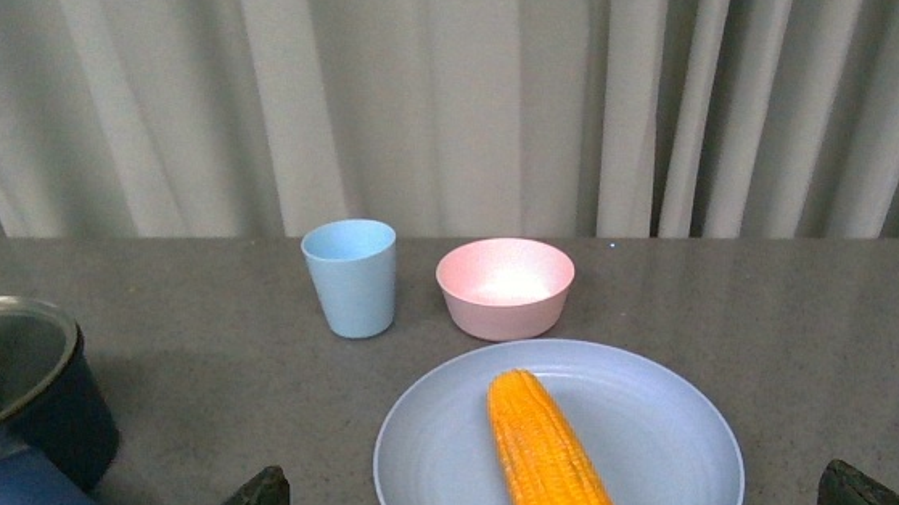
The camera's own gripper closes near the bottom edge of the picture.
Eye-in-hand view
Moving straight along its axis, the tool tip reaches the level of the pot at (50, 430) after 21.6 centimetres.
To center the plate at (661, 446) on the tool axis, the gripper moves 10.1 centimetres to the right and 21.0 centimetres down.
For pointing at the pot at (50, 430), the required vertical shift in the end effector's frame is down.
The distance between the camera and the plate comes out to 43.1 centimetres.
